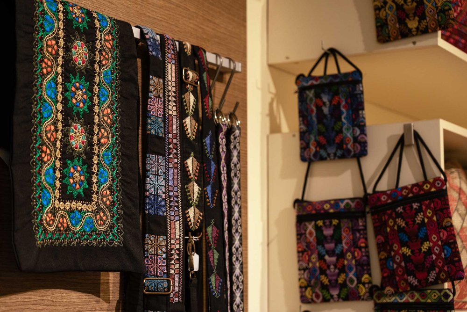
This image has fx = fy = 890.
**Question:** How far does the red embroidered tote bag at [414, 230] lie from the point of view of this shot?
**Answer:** 189.0 cm

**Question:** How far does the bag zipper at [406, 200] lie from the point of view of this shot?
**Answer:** 190.8 cm

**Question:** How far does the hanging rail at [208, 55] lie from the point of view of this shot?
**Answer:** 186.7 cm

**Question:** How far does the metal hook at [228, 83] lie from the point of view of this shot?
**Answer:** 190.3 cm

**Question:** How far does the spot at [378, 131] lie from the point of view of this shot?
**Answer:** 200.3 cm

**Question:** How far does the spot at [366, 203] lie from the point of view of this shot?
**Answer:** 197.7 cm

